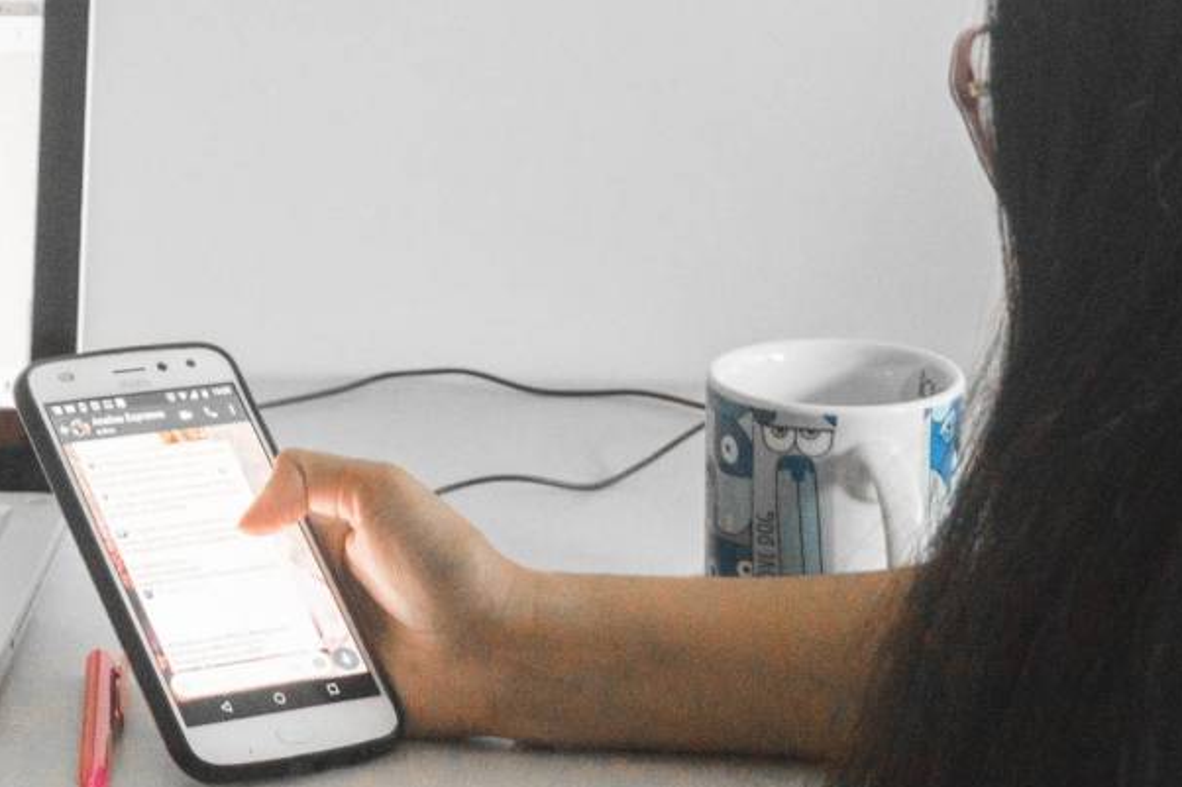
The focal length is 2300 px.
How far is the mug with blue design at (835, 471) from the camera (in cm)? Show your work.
Edge pixels: (706, 454), (963, 454)
Actual size ≈ 10.1 cm
Size in the image = 963 - 706 = 257 px
Distance = focal length * actual size / size in the image = 2300 * 10.1 / 257 = 90.4 cm
